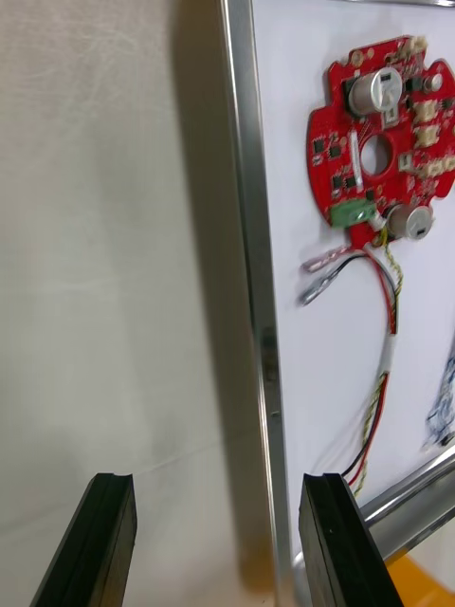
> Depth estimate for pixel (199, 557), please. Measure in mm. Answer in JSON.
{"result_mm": 207}
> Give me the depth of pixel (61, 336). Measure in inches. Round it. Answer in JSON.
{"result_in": 6}
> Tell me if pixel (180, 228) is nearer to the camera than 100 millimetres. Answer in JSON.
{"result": false}
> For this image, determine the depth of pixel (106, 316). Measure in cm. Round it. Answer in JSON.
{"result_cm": 15}
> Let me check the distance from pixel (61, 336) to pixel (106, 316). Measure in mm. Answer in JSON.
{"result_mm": 18}
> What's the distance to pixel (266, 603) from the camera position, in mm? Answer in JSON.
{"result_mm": 248}
